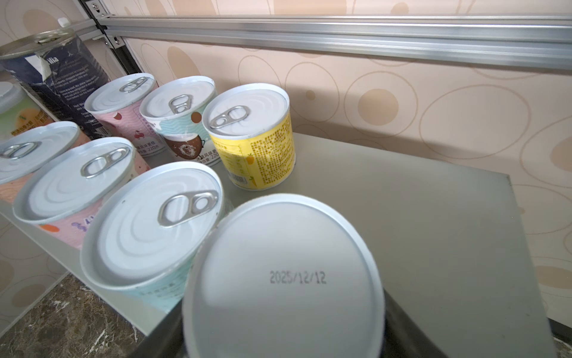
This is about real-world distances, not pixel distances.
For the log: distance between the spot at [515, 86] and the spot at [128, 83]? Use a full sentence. From the spot at [515, 86] to the spot at [128, 83] it is 17 inches.
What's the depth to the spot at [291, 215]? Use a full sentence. The distance from the camera to the spot at [291, 215] is 4 inches.
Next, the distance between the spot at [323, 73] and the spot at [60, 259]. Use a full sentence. distance from the spot at [323, 73] to the spot at [60, 259] is roughly 14 inches
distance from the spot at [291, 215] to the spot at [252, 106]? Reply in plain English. Straight-line distance, the spot at [291, 215] to the spot at [252, 106]: 4 inches.
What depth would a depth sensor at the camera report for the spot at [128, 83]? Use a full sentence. The distance from the camera to the spot at [128, 83] is 9 inches.
